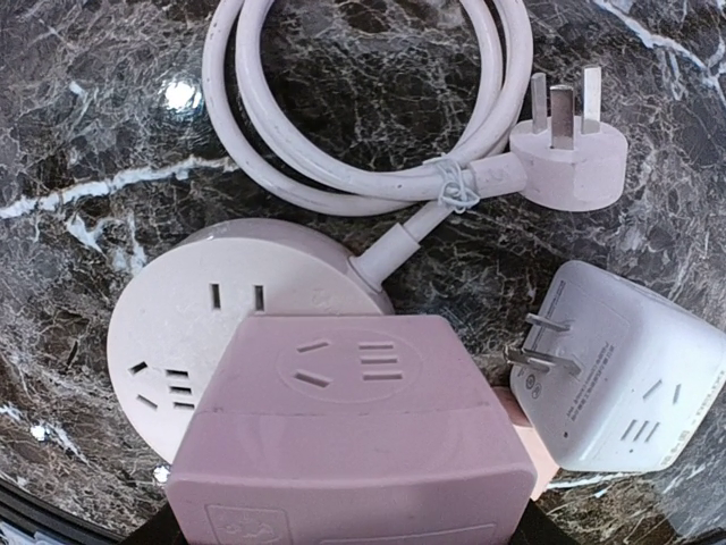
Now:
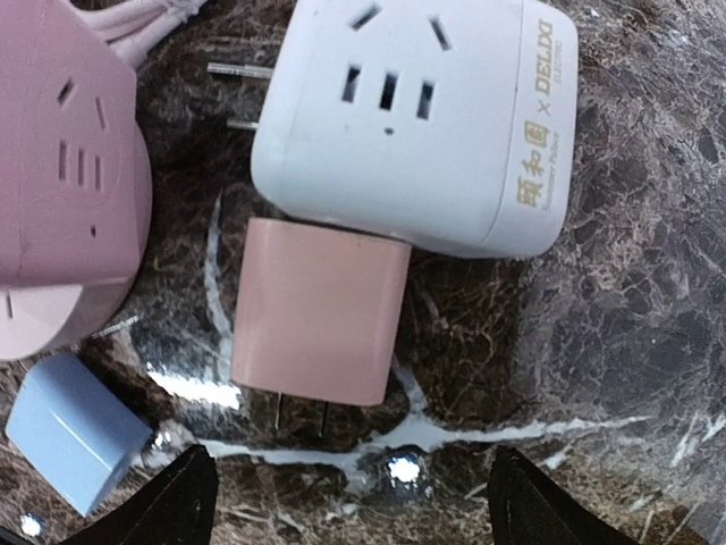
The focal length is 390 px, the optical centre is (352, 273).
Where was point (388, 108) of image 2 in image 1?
[636, 439]
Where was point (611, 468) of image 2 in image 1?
[629, 495]
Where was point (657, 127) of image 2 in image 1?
out of view
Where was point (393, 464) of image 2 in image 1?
hidden
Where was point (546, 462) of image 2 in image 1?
[595, 494]
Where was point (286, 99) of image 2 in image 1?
[597, 440]
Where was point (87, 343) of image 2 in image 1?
hidden
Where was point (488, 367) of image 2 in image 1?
hidden
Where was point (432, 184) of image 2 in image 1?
[634, 466]
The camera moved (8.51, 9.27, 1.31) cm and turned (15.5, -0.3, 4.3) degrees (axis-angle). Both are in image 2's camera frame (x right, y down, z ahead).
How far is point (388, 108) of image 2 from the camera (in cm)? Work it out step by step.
In image 1: (636, 439)
Lens distortion: too large to triangulate
Depth by eye ~ 6.0 cm
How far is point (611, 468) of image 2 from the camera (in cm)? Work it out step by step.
In image 1: (629, 495)
Lens distortion: too large to triangulate
Depth by eye ~ 12.3 cm
